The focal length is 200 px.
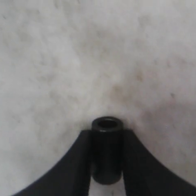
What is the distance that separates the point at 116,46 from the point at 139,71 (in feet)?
0.06

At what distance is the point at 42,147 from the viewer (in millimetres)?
132

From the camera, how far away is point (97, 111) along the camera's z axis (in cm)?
12.0

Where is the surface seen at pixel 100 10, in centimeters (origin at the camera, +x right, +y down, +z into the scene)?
(0.1, -4.4, 9.9)

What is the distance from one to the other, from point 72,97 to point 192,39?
0.07m

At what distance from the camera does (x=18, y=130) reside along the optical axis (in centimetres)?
13.0

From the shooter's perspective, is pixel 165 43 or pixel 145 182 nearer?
pixel 145 182

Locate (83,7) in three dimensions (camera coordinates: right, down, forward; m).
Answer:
(-0.007, -0.046, 0.100)

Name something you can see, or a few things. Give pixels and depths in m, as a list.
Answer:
- black sleeve (107, 149): 0.106 m

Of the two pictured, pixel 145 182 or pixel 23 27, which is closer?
pixel 145 182

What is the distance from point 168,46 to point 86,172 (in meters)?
0.07

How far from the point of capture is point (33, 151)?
13.4 centimetres

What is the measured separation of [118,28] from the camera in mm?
102

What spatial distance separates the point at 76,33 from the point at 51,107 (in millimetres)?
46

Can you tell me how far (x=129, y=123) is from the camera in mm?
120

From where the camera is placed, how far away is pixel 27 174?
141 millimetres

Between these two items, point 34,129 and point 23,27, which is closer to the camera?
point 23,27

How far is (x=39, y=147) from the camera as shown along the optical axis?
0.435 feet
